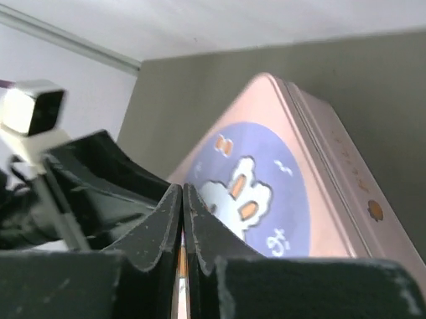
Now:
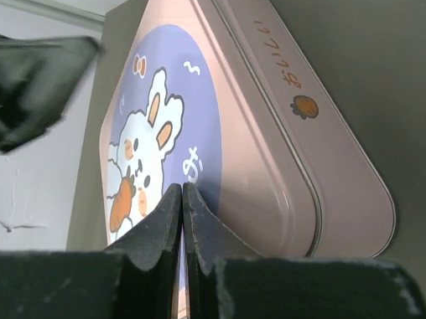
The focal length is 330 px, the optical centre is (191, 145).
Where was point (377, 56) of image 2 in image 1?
[425, 175]
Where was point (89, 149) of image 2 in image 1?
hidden
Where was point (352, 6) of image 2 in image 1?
[404, 132]
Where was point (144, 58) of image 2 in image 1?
[230, 141]
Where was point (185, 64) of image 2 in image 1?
[276, 162]
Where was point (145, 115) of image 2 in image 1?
[226, 188]
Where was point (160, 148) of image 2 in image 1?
[243, 220]
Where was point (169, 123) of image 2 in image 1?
[255, 203]
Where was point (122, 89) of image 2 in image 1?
[196, 157]
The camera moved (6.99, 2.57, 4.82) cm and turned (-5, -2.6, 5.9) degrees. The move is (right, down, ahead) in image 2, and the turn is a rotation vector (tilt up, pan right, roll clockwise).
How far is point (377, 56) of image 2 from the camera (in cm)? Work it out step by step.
In image 1: (425, 175)
Lens distortion: small
With the camera's turn undone = (425, 175) rotated by (5, 2.6, -5.9) degrees = (448, 121)
Shift in x = 448 - 377 = 71 px
Pixels from centre = 448 - 191 = 257 px
Depth = (focal length * move right - pixels from centre * move ahead) / shift = (330 * 6.99 - 257 * 4.82) / 71 = (2306.7 - 1238.74) / 71 = 1067.96 / 71 = 15.0 cm
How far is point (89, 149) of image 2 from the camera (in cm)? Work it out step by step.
In image 1: hidden, so can't triangulate
Estimated depth: about 61.0 cm
